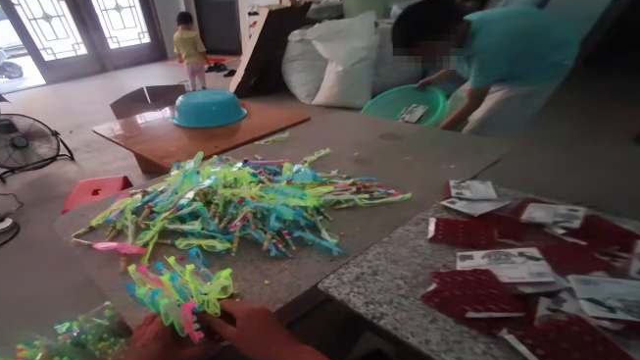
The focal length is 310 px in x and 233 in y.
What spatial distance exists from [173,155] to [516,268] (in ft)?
3.185

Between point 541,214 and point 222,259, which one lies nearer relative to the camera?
point 222,259

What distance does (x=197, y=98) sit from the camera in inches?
50.29

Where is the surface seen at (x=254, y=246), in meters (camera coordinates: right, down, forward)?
(-0.129, 0.180, 0.621)

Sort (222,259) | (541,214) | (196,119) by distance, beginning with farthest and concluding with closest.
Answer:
1. (196,119)
2. (541,214)
3. (222,259)

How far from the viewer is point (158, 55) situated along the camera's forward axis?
17.100 feet

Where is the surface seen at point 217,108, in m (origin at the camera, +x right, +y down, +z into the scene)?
(-0.412, -0.389, 1.278)

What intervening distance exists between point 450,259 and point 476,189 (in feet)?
0.963

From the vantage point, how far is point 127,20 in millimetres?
4542

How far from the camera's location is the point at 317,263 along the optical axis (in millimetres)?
613

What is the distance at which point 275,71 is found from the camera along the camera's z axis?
3.125 meters

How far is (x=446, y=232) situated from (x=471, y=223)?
0.070 meters

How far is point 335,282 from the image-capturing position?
0.572 m

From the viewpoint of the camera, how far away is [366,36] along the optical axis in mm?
2609

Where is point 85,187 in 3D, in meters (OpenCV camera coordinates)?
(-0.946, 0.019, 1.086)

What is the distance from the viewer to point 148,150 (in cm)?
105.2

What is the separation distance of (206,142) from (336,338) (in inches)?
38.29

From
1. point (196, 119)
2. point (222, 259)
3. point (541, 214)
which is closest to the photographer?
point (222, 259)

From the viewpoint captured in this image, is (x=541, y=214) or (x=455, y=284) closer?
(x=455, y=284)

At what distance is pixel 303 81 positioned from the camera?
2988mm

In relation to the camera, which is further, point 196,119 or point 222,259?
point 196,119

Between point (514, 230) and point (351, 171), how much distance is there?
1.332ft

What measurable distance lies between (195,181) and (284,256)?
0.316 metres
